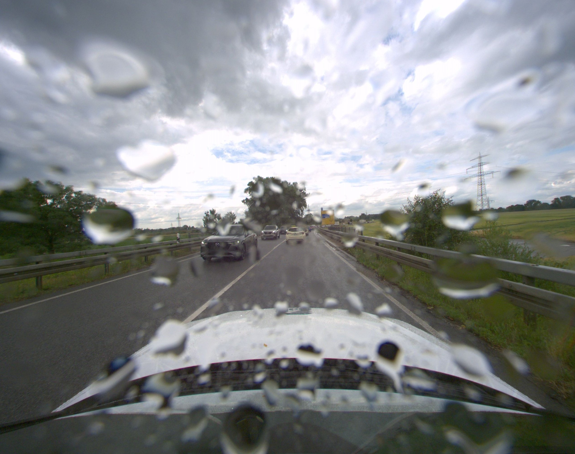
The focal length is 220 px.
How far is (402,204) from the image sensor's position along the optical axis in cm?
1028

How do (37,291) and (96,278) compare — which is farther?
(96,278)

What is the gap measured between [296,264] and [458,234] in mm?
6369

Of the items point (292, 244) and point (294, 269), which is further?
point (292, 244)

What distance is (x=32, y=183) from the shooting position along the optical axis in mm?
24460

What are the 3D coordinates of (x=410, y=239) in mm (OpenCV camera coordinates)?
(5469, 569, 9617)

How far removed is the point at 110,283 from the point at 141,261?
4.13m

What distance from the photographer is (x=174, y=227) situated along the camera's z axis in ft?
40.0

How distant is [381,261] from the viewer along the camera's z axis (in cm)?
822

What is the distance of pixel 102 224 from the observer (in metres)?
25.7

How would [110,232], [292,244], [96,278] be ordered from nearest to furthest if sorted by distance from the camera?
[96,278], [292,244], [110,232]

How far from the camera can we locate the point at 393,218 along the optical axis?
10.7 meters

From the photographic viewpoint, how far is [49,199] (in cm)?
2396

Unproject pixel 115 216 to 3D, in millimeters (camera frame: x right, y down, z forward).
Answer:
(-21844, -1276, 28161)

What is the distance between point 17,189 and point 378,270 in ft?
114

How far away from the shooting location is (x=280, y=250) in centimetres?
1405

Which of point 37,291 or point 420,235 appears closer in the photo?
point 37,291

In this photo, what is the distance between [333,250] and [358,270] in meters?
5.88

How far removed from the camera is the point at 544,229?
1931 inches

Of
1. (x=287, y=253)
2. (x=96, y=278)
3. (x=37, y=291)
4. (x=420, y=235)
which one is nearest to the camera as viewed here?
(x=37, y=291)

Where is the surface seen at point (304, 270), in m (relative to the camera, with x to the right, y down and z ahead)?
(0.60, 1.48, 7.53)

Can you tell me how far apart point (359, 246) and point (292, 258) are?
3.28m

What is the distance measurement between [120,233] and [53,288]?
28.8 metres
